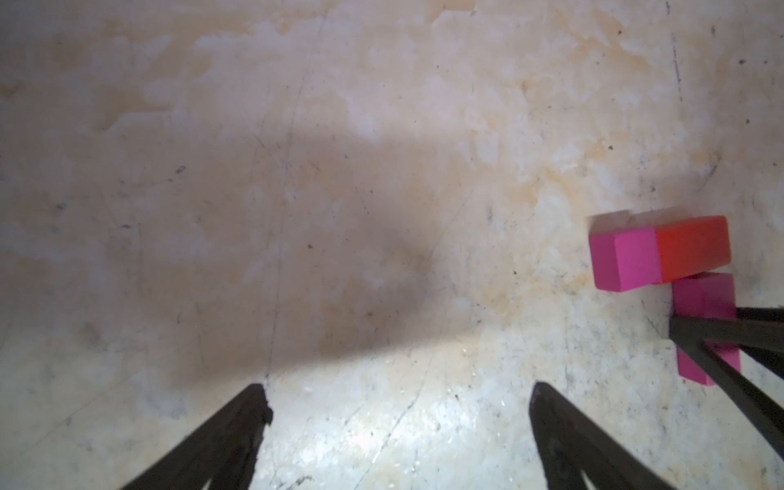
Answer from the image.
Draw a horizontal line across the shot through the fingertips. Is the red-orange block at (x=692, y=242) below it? No.
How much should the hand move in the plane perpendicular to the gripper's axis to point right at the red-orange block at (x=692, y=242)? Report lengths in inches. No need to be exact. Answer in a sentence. The offset is 7 inches to the right and 1 inch up.
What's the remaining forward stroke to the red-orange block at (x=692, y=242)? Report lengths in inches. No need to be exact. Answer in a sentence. I'd say 3 inches.
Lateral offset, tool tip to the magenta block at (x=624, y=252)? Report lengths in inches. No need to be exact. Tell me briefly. Around 5 inches to the right.
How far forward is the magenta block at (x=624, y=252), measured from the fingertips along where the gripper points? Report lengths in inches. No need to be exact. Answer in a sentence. The magenta block at (x=624, y=252) is 3 inches ahead.
